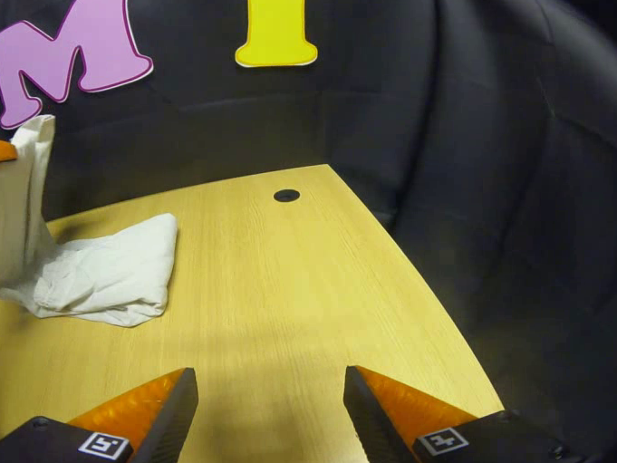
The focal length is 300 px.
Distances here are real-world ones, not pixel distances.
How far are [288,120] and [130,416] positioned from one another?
0.656m

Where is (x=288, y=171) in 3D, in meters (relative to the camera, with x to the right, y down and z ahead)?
(-0.048, -0.175, 0.732)

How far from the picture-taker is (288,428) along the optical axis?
0.228 metres

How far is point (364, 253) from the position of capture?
0.458 metres

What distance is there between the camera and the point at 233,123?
22.73 inches

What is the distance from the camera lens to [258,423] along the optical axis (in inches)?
9.08

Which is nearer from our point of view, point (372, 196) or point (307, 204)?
point (307, 204)

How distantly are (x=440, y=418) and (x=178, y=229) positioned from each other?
1.828 feet

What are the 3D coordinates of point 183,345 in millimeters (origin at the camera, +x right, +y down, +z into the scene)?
(-154, 163, 314)

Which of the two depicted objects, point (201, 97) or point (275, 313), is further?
point (201, 97)

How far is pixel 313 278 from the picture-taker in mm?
415

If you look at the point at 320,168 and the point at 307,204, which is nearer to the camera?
the point at 307,204

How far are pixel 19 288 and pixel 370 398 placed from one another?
0.539 meters

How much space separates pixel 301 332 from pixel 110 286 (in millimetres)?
286

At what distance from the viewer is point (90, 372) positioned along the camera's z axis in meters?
0.256

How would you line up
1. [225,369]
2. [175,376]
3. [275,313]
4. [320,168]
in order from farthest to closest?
[320,168] > [275,313] > [225,369] > [175,376]

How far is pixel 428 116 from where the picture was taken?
2.051 feet

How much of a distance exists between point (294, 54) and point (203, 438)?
2.324 feet

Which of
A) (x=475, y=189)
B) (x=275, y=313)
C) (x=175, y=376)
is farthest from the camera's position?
(x=475, y=189)

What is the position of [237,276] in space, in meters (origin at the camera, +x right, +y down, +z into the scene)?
(-0.106, 0.077, 0.422)

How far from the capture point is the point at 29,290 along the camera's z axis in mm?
303

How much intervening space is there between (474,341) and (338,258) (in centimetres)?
64.1

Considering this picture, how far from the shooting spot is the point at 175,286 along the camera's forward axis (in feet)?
1.323
